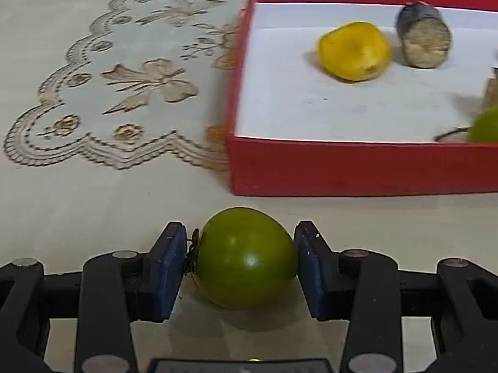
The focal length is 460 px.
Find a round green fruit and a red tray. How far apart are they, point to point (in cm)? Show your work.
Round green fruit: at (245, 264), depth ≈ 12.6 cm
Red tray: at (316, 110), depth ≈ 25.6 cm
Difference across the image ≈ 6.3 cm
Depth difference = 25.6 − 12.6 = 13.0 cm
Distance = √(difference across the image² + depth difference²) = √(6.3² + 13.0²) = 14.4 cm
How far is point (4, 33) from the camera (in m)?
0.396
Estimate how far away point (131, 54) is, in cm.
33.2
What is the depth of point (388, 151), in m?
0.181
